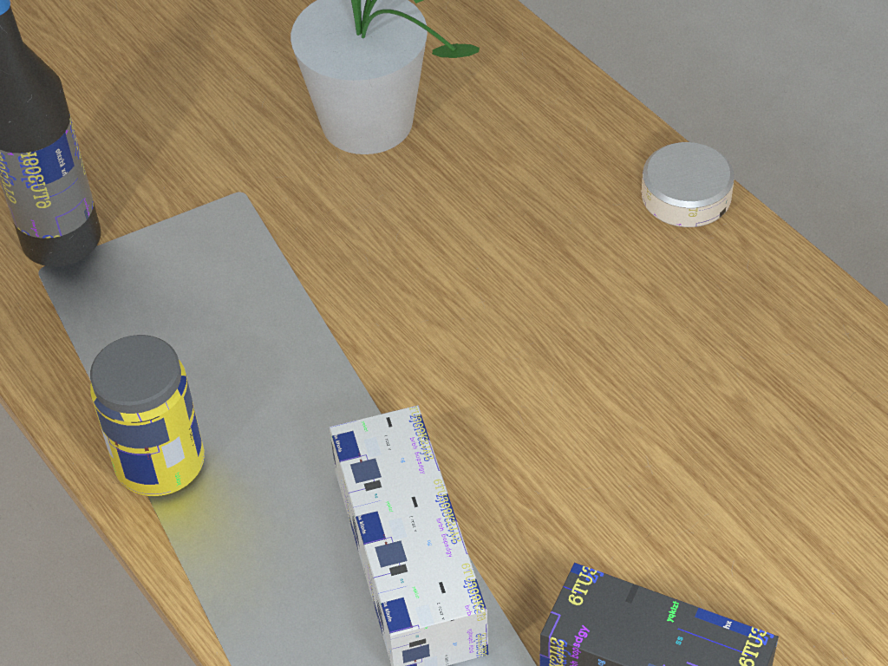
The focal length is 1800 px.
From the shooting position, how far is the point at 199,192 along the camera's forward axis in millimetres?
1737

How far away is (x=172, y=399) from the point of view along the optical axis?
1.435 m

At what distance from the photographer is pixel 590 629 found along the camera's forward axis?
1.310 m

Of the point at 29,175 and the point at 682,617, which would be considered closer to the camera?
the point at 682,617

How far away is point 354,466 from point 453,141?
1.470 feet

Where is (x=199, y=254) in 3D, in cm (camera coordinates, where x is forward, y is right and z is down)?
(168.4, -22.9, -7.3)

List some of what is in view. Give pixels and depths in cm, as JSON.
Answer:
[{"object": "can", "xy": [687, 185], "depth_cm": 167.4}, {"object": "jar", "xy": [146, 414], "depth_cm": 142.6}]

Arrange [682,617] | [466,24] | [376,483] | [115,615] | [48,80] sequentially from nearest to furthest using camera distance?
[682,617] → [376,483] → [48,80] → [466,24] → [115,615]

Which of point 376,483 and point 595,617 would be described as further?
point 376,483

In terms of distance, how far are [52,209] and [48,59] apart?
0.992ft

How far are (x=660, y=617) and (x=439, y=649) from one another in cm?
17.8

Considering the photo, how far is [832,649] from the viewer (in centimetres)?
140.4

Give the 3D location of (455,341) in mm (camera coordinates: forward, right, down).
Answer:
(1611, 10, 7)

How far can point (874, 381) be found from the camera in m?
1.567

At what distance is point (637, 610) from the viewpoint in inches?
51.89

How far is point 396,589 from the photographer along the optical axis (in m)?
1.370

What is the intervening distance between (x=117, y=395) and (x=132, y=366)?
3.0 cm

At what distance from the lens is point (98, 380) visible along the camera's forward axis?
142.8 centimetres
